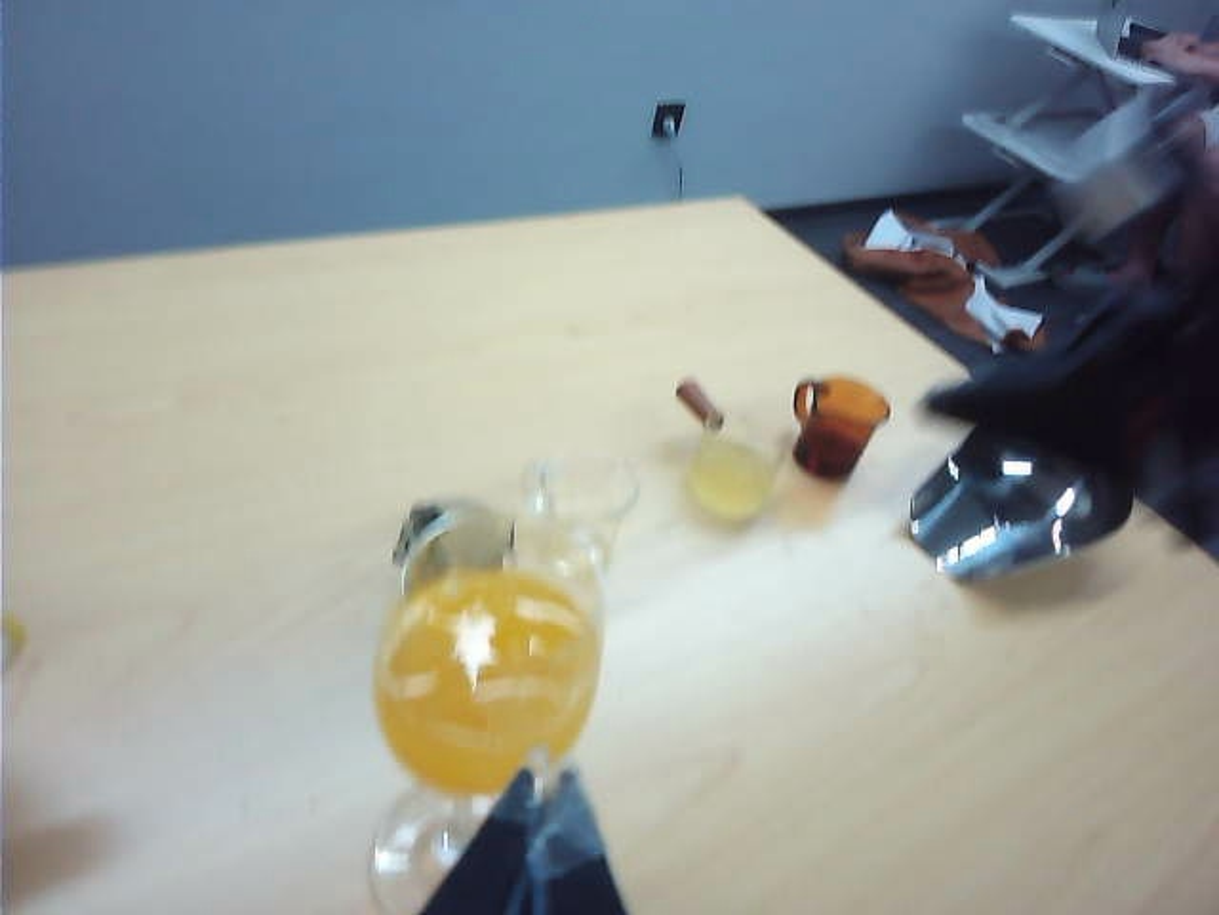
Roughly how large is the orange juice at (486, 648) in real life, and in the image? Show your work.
True size ≈ 7.4 cm
Endpoints: (486, 570), (486, 792)
Size in the image = 792 - 570 = 222 px
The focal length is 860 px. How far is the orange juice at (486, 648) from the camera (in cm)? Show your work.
Depth = focal length · true size / size in the image = 860 · 7.4 / 222 = 28.7 cm
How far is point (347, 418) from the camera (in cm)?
61.0
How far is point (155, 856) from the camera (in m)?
0.38
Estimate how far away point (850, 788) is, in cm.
46.9
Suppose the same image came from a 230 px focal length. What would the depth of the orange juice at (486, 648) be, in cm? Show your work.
Depth = focal length · true size / size in the image = 230 · 7.4 / 222 = 7.7 cm
